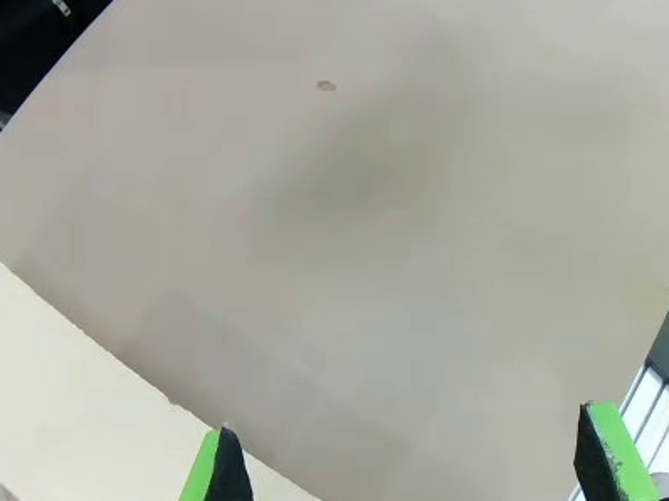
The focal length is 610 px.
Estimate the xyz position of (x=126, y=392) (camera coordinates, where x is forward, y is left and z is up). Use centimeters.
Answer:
(35.2, 12.8, -8.6)

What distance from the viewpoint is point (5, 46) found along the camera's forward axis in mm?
604

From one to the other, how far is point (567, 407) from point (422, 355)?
4.93 inches

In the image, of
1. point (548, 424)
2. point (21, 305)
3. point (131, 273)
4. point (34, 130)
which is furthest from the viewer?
point (34, 130)

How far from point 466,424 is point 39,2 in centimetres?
60.9

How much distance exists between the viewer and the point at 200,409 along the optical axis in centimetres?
45.4

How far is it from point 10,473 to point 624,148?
1.823ft

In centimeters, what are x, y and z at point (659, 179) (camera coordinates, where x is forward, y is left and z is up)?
(49.7, -29.5, 6.6)

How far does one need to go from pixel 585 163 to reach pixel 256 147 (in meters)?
0.287

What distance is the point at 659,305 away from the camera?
0.468 metres

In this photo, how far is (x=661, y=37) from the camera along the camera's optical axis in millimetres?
537

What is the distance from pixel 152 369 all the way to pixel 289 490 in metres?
0.178

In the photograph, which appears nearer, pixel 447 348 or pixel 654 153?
pixel 447 348

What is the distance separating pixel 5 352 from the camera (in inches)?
14.14

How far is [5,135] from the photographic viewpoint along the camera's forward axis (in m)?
0.517

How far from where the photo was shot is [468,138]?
0.508 m

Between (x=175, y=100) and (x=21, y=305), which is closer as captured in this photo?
(x=21, y=305)

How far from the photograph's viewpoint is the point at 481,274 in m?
0.478

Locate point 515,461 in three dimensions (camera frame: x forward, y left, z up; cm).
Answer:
(44.0, -13.9, -16.5)

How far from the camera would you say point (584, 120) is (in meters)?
0.512

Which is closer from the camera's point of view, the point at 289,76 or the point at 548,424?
the point at 548,424

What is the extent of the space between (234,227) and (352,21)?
8.76 inches

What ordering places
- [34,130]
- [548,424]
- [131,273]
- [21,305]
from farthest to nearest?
[34,130]
[131,273]
[548,424]
[21,305]
